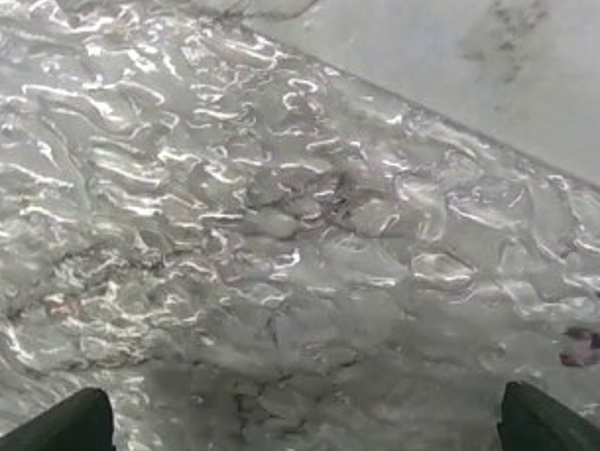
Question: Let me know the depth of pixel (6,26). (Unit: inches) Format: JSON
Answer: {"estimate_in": 6.2}

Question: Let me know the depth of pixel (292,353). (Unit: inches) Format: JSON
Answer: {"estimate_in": 6.2}

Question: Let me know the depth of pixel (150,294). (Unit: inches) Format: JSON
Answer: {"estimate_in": 6.3}

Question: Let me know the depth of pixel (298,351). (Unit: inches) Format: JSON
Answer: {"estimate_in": 6.2}

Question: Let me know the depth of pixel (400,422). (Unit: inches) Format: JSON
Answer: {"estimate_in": 6.1}

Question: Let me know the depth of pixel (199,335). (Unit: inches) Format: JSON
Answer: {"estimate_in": 6.3}

